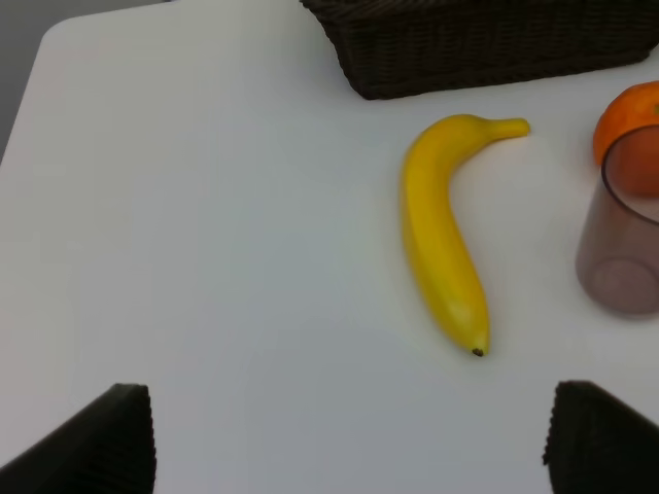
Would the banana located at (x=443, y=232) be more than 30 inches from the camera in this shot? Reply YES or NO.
NO.
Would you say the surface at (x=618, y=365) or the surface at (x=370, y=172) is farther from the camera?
surface at (x=370, y=172)
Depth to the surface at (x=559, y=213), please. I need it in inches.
17.1
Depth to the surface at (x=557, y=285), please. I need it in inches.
15.8
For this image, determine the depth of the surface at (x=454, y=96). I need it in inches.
20.1
